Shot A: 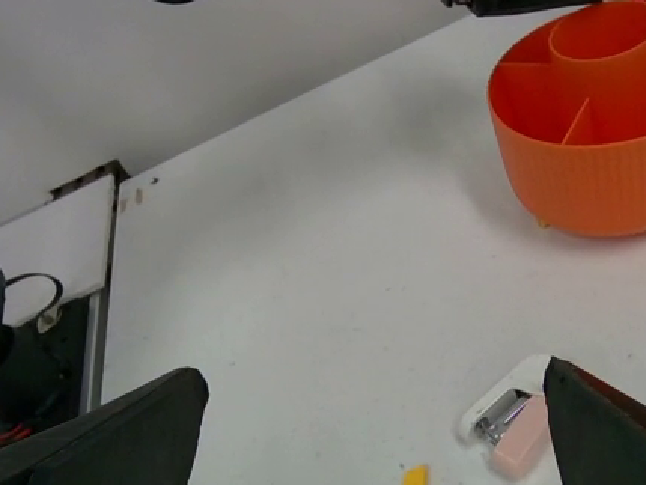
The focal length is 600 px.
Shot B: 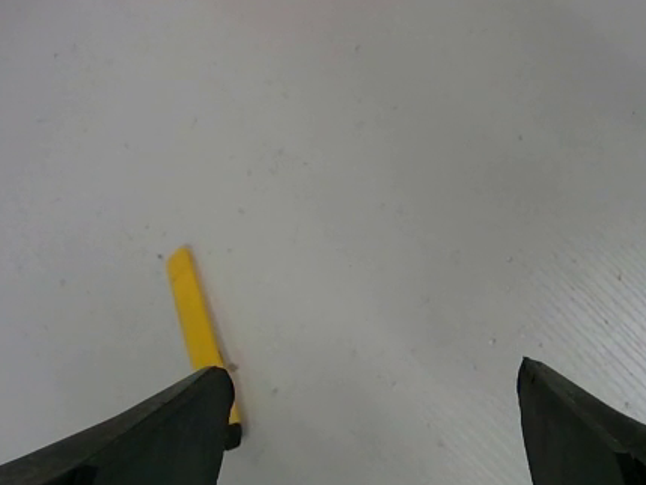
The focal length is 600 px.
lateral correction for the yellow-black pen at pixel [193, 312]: Left
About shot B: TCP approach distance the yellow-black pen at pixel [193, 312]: 4.1 inches
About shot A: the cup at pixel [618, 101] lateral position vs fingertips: 5.3 inches right
